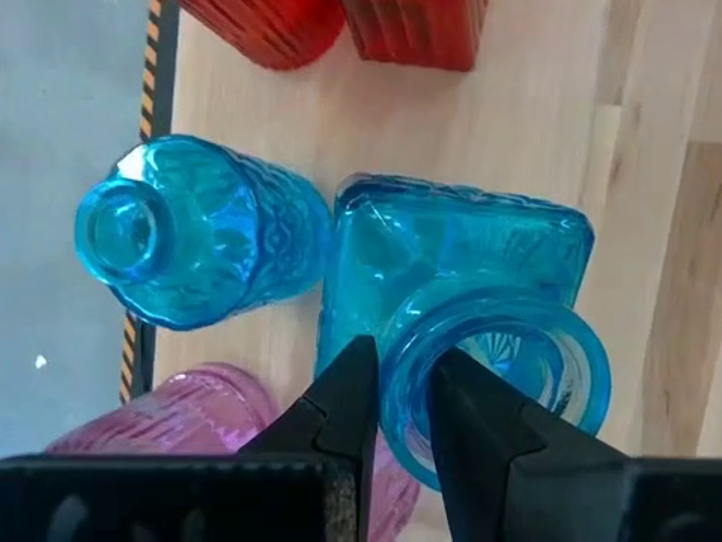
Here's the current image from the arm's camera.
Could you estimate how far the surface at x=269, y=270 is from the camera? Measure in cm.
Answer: 16.2 cm
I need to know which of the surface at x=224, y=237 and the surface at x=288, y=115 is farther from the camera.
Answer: the surface at x=288, y=115
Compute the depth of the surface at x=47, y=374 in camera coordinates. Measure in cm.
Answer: 149.6 cm
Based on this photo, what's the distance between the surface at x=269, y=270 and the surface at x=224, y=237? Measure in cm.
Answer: 2.1 cm
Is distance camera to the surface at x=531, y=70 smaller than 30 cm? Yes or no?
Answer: yes
